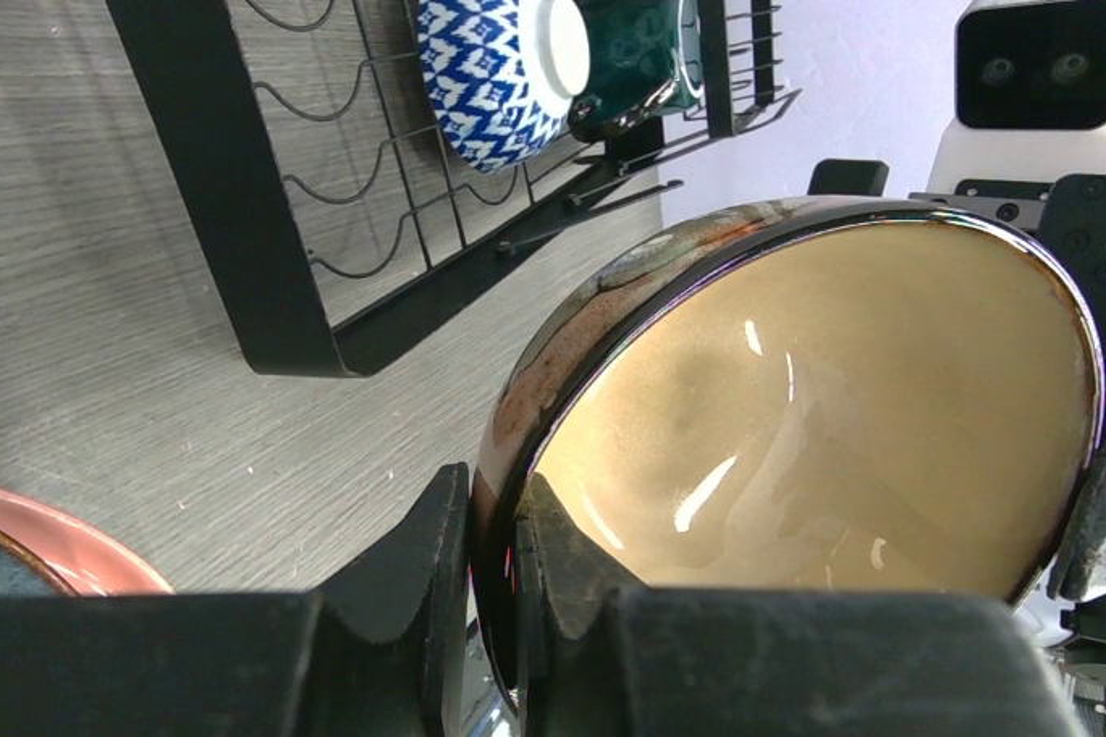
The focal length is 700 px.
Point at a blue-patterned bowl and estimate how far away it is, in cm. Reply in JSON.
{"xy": [502, 47], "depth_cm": 34.1}
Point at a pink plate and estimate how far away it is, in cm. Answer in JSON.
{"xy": [102, 569], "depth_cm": 18.7}
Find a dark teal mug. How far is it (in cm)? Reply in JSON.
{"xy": [644, 84], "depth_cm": 44.9}
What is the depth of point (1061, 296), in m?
0.127
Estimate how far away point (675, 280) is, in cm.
10.6
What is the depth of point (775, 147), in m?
0.726
